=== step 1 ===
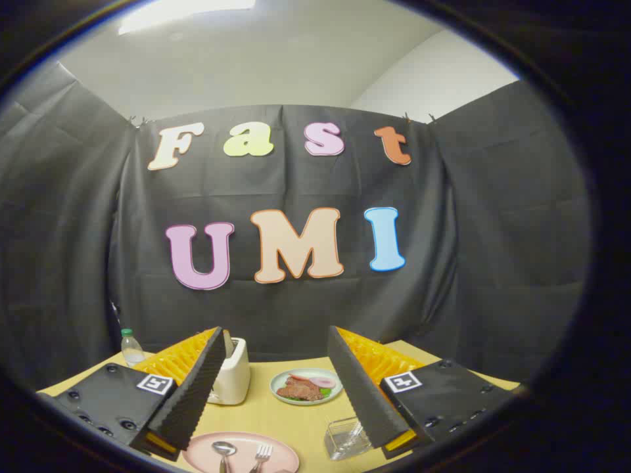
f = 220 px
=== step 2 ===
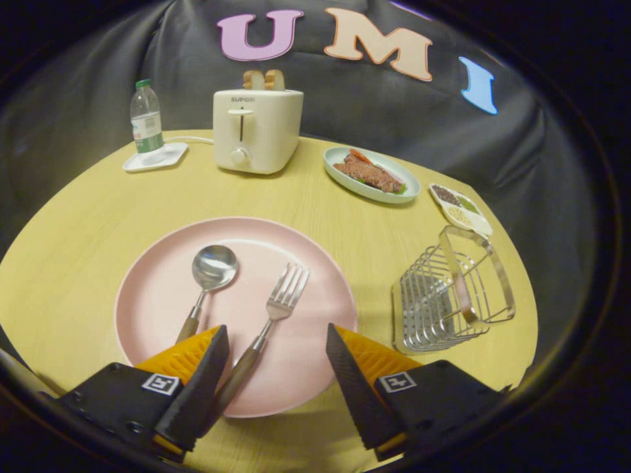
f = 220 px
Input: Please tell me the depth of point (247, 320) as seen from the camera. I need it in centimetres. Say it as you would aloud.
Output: Seventeen centimetres.
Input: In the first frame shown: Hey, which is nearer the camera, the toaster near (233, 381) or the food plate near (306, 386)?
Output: The toaster.
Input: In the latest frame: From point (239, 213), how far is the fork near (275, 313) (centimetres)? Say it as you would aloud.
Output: Sixteen centimetres.
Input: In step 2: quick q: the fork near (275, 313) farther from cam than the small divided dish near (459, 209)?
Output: No.
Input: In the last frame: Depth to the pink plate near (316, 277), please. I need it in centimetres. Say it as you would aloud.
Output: Twenty-one centimetres.
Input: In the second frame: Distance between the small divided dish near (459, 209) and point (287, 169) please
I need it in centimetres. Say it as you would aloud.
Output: Thirty-seven centimetres.
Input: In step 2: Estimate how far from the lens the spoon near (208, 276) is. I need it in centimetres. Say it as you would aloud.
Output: Eighteen centimetres.
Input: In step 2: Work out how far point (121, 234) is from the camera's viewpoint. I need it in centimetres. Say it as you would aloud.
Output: Twenty centimetres.
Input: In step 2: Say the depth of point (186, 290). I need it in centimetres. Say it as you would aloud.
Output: Seventeen centimetres.
